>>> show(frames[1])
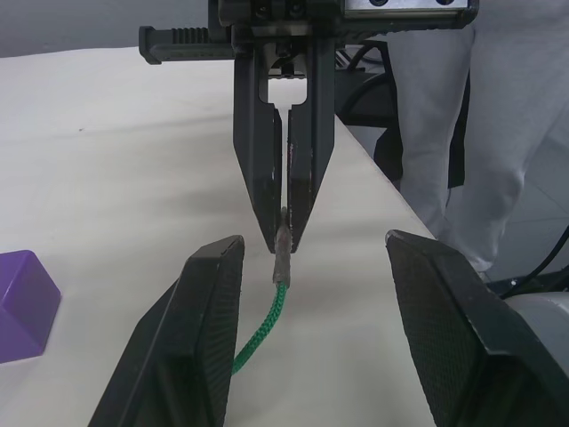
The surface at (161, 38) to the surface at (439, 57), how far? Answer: 68.3 cm
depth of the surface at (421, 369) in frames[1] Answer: 7.6 cm
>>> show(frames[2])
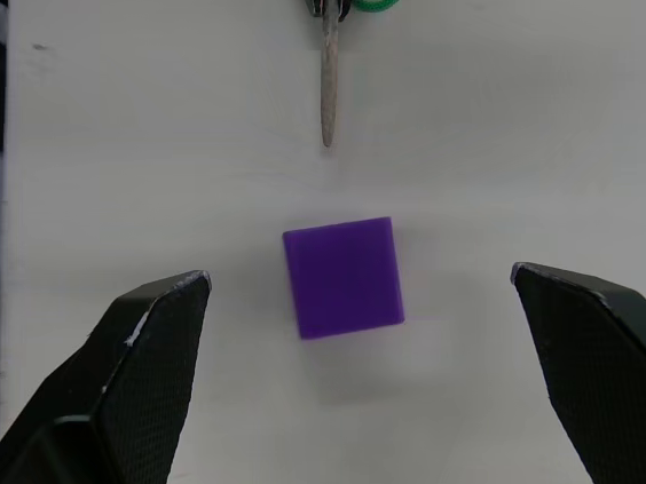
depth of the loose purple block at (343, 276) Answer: 11.8 cm
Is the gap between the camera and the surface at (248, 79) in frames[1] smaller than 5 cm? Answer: no
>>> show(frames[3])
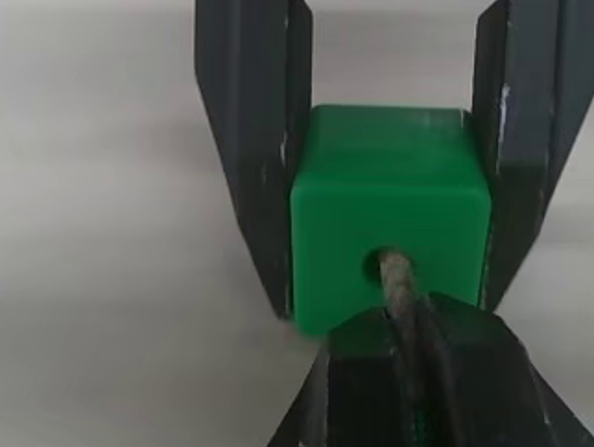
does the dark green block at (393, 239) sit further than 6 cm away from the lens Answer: yes
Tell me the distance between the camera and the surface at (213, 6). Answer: 10.7 cm
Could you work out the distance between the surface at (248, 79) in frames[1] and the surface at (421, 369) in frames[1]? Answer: 9.9 cm
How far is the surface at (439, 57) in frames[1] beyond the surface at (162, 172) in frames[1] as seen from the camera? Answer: 44.4 cm
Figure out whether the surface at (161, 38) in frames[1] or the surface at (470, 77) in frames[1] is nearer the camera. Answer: the surface at (161, 38) in frames[1]
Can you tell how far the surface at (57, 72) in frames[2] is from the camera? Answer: 13.5 cm
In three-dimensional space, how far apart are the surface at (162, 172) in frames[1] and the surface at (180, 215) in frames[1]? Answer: 4.9 cm
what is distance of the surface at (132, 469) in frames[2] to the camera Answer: 6.2 cm
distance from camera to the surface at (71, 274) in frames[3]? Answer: 13.7 cm
